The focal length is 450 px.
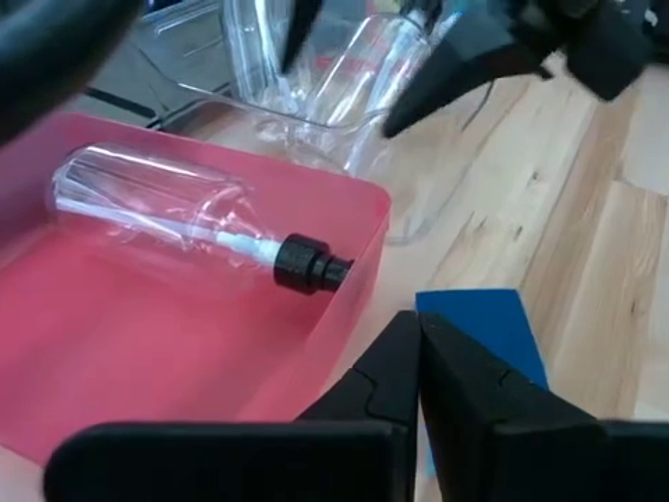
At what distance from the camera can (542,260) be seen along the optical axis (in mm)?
294

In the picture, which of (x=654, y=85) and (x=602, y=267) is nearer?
(x=602, y=267)

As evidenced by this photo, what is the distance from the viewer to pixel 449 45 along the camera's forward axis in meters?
0.204

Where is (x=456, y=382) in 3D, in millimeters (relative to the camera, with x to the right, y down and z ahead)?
(20, 21, 70)

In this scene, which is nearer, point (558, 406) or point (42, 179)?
point (558, 406)

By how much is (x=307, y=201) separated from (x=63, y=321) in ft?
0.523

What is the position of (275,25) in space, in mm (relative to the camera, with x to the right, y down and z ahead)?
(-49, -189, 386)

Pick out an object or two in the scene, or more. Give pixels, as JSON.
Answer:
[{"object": "clear black-capped bottle", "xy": [195, 215]}]

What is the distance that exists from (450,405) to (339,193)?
7.53 inches

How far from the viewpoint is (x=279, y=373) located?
246 mm

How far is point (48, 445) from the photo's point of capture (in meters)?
0.226

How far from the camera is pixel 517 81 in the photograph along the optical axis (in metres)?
0.489

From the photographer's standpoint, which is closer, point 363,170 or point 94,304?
point 94,304

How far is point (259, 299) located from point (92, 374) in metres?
0.096

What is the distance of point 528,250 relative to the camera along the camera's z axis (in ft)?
0.990

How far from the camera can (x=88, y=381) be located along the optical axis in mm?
249

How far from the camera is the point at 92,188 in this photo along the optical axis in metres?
0.279

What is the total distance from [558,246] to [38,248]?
1.168 feet
